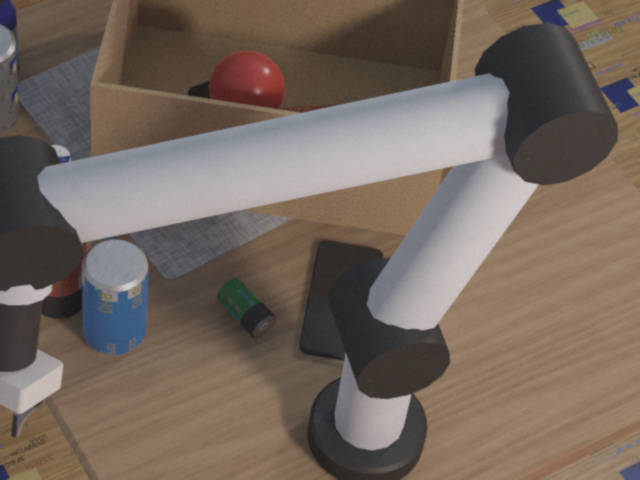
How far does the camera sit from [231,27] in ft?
7.298

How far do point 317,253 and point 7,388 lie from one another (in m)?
0.508

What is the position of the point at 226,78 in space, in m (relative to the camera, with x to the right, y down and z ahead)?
(-0.101, -0.175, 2.024)

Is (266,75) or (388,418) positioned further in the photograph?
(266,75)

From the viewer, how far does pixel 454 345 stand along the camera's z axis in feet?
6.571

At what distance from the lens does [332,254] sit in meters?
2.052

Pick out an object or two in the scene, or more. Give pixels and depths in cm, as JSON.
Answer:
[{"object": "battery", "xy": [246, 307], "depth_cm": 197.0}]

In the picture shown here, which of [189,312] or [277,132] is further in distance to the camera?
[189,312]

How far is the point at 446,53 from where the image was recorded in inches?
85.40

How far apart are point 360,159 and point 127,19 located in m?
0.674

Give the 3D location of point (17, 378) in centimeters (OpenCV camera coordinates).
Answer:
(-26.6, 12.2, 164.3)

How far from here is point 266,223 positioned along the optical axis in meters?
2.079

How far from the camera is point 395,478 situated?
1.882m

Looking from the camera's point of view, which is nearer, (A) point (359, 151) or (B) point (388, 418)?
(A) point (359, 151)

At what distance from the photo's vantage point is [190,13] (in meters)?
2.214

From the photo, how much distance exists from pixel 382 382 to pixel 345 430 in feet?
0.454

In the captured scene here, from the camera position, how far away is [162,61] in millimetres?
2209

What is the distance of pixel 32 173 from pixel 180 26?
0.696 m
